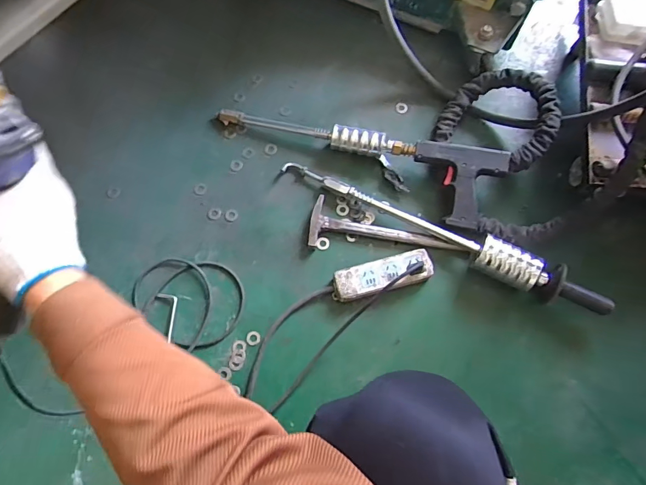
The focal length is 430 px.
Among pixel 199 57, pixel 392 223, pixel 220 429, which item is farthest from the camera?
pixel 199 57

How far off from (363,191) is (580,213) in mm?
370

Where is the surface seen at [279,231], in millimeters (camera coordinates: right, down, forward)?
(-81, -21, 802)

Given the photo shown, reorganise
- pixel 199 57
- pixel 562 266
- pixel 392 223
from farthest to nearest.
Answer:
pixel 199 57
pixel 392 223
pixel 562 266

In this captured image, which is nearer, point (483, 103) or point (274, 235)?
point (274, 235)

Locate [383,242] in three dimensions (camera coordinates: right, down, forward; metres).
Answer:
(0.113, -0.001, 0.801)

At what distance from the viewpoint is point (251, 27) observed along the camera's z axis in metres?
0.93

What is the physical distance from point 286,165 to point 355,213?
6.31 inches

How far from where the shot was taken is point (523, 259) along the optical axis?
712 mm

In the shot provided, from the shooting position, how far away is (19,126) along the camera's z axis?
359mm

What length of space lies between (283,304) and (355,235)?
18.3 cm

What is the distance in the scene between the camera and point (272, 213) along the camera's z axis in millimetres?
814

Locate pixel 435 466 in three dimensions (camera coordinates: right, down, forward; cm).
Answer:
(7.9, 15.9, 30.5)

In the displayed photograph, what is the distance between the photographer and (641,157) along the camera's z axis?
2.107 ft

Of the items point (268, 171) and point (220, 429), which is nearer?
point (220, 429)

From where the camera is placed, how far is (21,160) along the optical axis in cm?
36.5

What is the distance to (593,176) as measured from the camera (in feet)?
2.34

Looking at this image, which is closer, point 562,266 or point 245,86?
point 562,266

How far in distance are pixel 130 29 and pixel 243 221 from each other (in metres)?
0.44

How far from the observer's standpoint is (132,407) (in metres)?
0.34

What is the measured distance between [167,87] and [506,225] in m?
0.70

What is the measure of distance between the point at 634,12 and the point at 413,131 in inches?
18.80

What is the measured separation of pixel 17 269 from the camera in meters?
0.35
